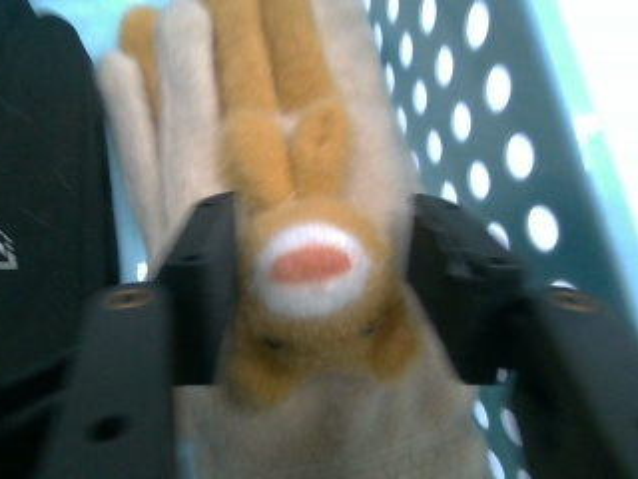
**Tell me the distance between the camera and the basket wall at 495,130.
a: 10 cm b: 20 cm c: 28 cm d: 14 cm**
a

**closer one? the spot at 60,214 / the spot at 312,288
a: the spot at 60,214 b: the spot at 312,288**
b

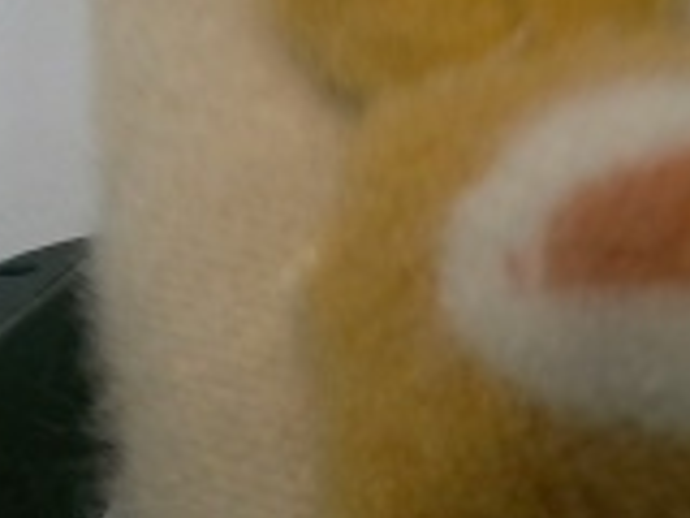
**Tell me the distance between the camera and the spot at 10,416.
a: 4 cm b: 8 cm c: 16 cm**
b

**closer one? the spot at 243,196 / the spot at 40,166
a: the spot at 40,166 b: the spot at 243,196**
b

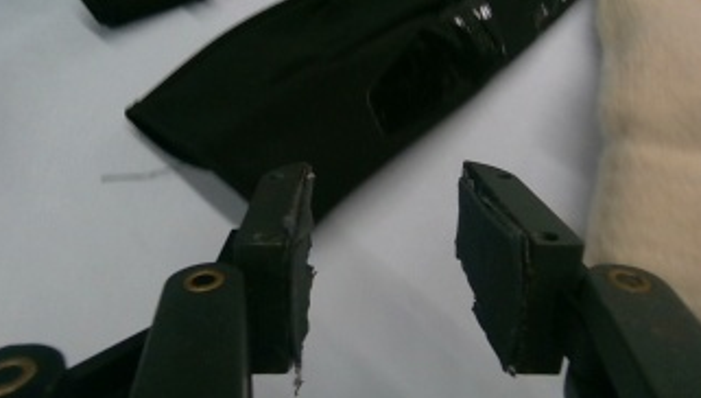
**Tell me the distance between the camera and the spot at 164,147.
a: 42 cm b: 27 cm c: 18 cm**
c

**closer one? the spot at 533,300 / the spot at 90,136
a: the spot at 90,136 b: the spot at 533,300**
b

